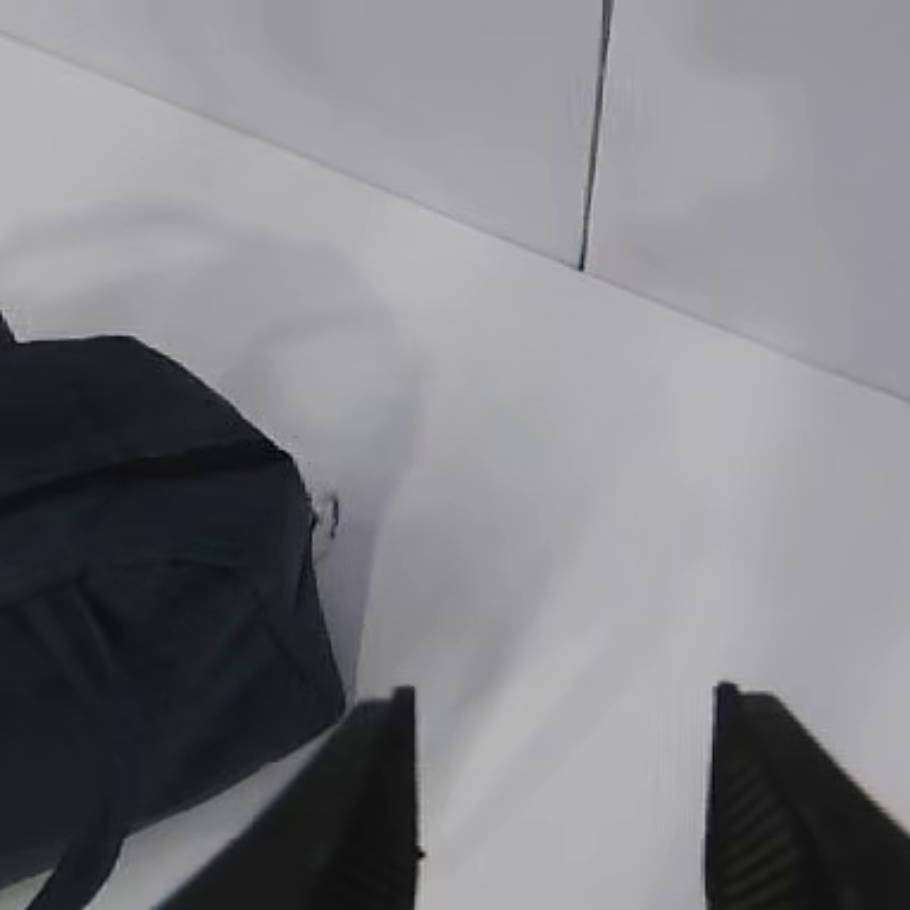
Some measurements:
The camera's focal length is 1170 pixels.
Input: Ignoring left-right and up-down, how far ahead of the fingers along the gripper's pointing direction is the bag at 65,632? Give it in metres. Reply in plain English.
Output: In the pointing direction, the distance still to close between the jaws and the bag at 65,632 is 0.202 metres.
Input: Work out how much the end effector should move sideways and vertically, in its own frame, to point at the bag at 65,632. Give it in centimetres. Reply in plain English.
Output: The in-plane displacement from the gripper axis to the bag at 65,632 amounts to 13.9 centimetres to the left and 9.5 centimetres down.
